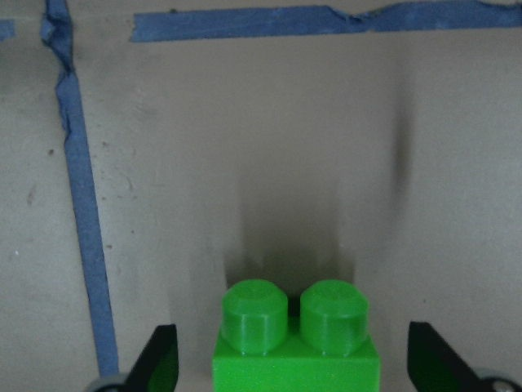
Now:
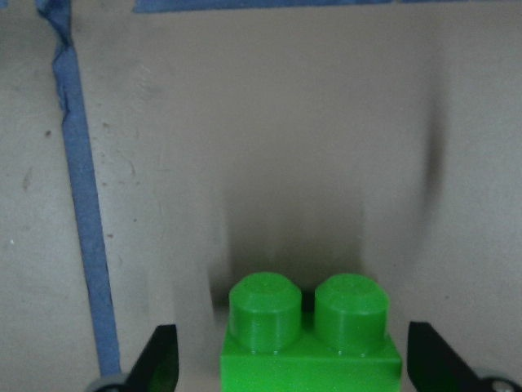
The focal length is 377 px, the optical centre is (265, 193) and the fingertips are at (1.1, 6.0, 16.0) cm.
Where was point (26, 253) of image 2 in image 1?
[30, 263]
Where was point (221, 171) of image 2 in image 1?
[212, 186]
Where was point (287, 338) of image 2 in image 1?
[274, 340]
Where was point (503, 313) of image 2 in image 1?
[477, 315]
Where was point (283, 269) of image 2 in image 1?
[271, 276]
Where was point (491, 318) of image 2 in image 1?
[466, 320]
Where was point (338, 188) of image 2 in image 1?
[319, 198]
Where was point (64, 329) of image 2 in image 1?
[65, 335]
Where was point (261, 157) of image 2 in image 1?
[249, 172]
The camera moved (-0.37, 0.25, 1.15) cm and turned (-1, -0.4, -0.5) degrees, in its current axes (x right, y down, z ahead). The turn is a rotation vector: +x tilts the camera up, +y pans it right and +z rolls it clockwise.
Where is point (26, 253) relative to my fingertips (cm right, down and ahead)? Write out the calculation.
Same point in image 1: (30, 263)
Lens distortion: small
With the camera's turn undone = (30, 263) rotated by (1, 0.4, 0.5) degrees = (34, 254)
Disparity in x = 34 - 26 = 8 px, too small to triangulate
Depth ≈ 15.8 cm
Right of the camera = (x - centre x) × depth / focal length = (26 - 265) × 15.8 / 377 = -10.0 cm
Down from the camera = (y - centre y) × depth / focal length = (253 - 193) × 15.8 / 377 = 2.5 cm
From the fingertips = (right, down, depth) - fingertips = (-10.0, 2.5, 15.8) - (1.1, 6.0, 16.0) = (-11.1, -3.5, -0.2) cm
Between the fingers? no
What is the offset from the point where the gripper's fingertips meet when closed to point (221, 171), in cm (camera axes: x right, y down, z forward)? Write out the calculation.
Same point in image 1: (212, 186)
Lens distortion: small
With the camera's turn undone = (212, 186) rotated by (1, 0.4, 0.5) degrees = (215, 179)
Disparity in y = 179 - 171 = 8 px, too small to triangulate
Depth ≈ 14.6 cm
Right of the camera = (x - centre x) × depth / focal length = (221 - 265) × 14.6 / 377 = -1.7 cm
Down from the camera = (y - centre y) × depth / focal length = (171 - 193) × 14.6 / 377 = -0.9 cm
From the fingertips = (right, down, depth) - fingertips = (-1.7, -0.9, 14.6) - (1.1, 6.0, 16.0) = (-2.8, -6.9, -1.4) cm
Between the fingers? no
